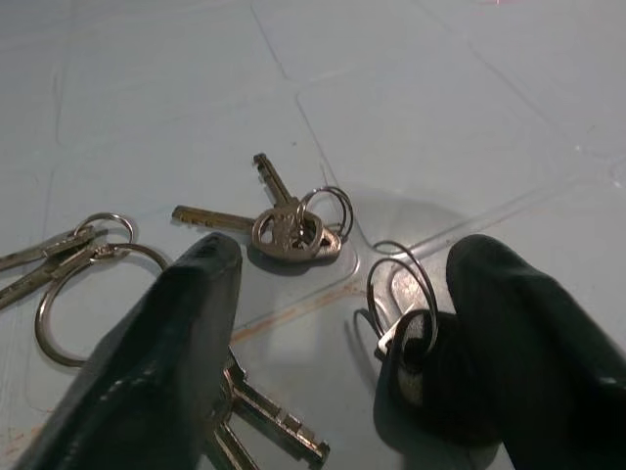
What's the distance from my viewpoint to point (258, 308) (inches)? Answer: 4.7
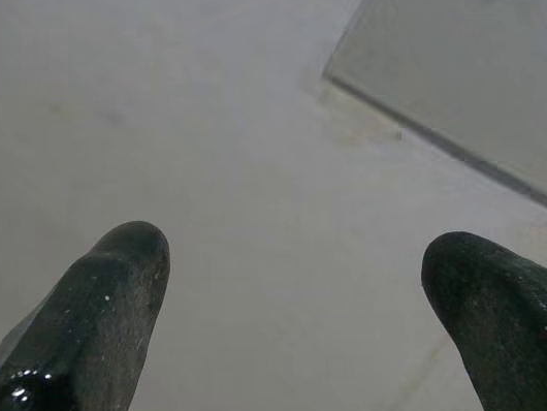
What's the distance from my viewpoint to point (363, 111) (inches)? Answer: 15.8
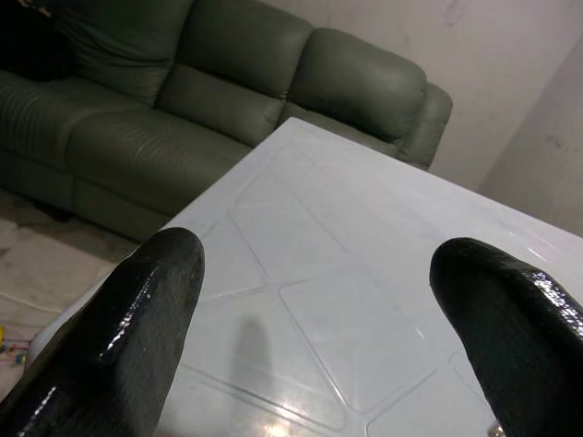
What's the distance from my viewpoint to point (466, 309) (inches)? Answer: 3.4
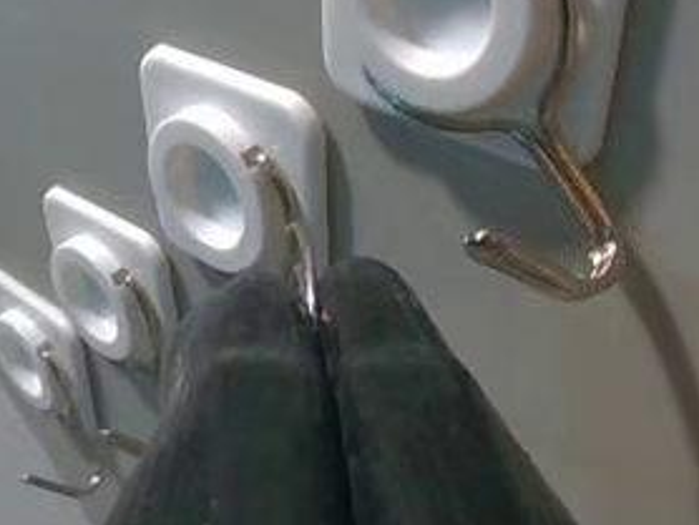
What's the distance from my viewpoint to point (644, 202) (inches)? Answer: 5.0
